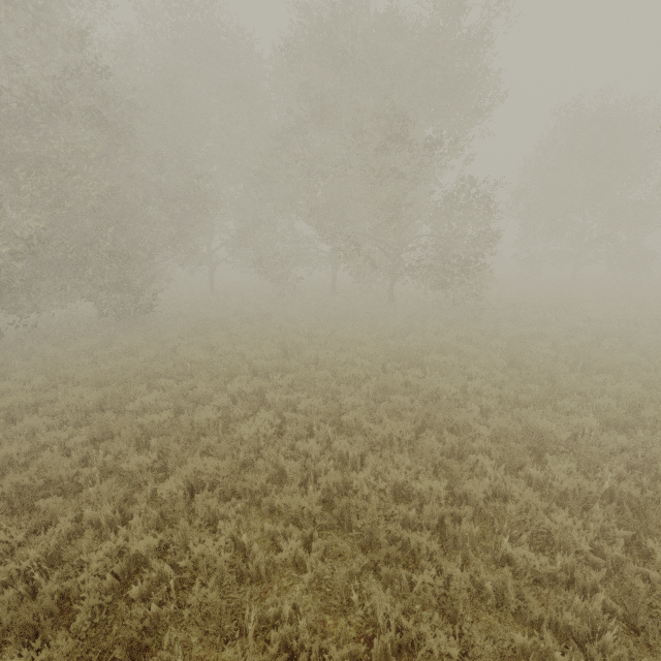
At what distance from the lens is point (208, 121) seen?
1986 centimetres

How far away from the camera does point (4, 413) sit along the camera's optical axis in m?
8.09

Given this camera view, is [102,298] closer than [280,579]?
No

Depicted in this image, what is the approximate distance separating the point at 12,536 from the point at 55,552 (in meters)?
0.64

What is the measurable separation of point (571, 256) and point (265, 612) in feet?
101

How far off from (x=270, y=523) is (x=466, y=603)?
281cm

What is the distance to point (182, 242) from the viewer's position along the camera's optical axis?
64.2 ft

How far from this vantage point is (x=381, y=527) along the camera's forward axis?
170 inches

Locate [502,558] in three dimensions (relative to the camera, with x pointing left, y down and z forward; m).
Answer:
(-2.21, 2.93, 4.25)

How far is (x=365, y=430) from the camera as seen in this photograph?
721 cm

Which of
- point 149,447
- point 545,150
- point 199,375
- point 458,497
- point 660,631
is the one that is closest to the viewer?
point 660,631

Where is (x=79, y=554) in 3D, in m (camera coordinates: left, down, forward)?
(3.29, 2.92, 4.32)

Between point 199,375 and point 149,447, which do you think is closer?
point 149,447

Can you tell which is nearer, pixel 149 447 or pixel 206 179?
pixel 149 447

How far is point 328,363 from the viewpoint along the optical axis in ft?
34.3

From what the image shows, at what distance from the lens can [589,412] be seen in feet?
24.5

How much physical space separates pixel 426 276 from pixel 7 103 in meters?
16.5

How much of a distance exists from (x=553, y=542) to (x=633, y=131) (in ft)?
89.9

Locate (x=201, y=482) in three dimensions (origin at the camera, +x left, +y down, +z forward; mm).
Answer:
(2213, 2622, 5688)

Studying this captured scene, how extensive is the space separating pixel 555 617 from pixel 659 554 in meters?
1.53

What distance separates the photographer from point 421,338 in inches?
491

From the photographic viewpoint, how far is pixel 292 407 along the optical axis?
775 cm

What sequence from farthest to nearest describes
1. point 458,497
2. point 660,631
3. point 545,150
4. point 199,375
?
point 545,150, point 199,375, point 458,497, point 660,631
